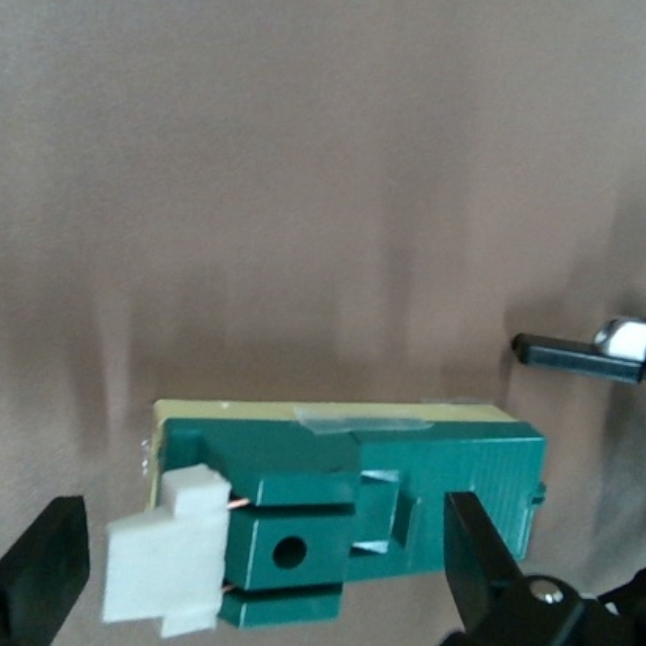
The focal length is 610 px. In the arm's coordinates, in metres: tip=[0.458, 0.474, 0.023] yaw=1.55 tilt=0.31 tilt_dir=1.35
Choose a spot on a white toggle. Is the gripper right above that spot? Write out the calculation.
White toggle: at (166, 571)
Spot straight below the gripper: (266, 503)
Error right in the picture ~ -0.028 m
Error up in the picture ~ 0.000 m
Picture right, in the arm's axes = (cos(yaw), sin(yaw)) = (cos(1.55), sin(1.55)) = (0.021, 1.000)
Picture up, in the arm's axes = (-sin(yaw), cos(yaw)) = (-1.000, 0.021)
Move = error right * picture right + error up * picture up = -0.028 * (0.021, 1.000) + 0.000 * (-1.000, 0.021) = (-0.001, -0.028) m
Goal = tip + move = (0.458, 0.474) + (-0.001, -0.028) = (0.457, 0.446) m
Distance to move = sqrt((-0.001)**2 + (-0.028)**2) = 0.028 m
Lined up (within 0.02 m)? 0.028 >= 0.02, so no
